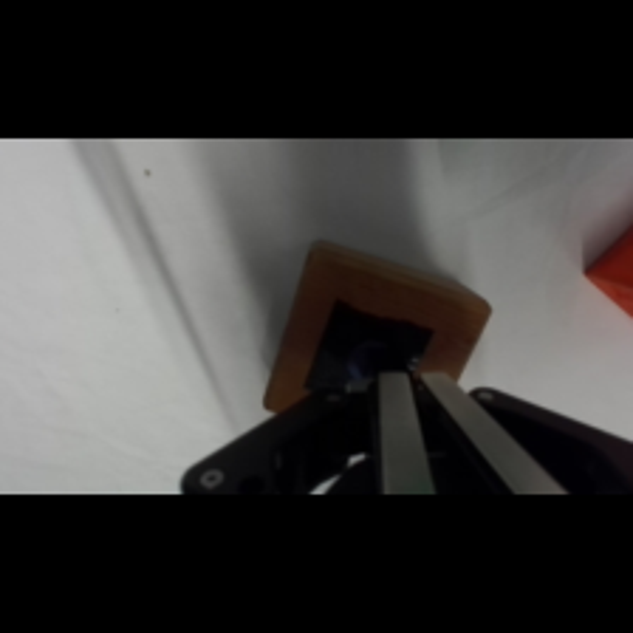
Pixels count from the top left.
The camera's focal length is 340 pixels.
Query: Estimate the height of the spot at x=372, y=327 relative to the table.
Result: Its height is 4 cm.
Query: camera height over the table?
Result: The camera is at 19 cm.
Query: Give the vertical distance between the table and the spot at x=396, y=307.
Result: It's 4 cm up.
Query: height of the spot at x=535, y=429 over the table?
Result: It's 11 cm up.
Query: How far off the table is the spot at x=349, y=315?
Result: It's 4 cm up.
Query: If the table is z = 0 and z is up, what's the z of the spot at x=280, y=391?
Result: Its height is 4 cm.
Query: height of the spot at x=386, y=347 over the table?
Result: It's 4 cm up.
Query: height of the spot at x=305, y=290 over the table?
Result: Its height is 4 cm.
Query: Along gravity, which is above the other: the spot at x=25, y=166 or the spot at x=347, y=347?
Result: It's the spot at x=347, y=347.
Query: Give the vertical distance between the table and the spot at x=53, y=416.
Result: It's 0 cm up.
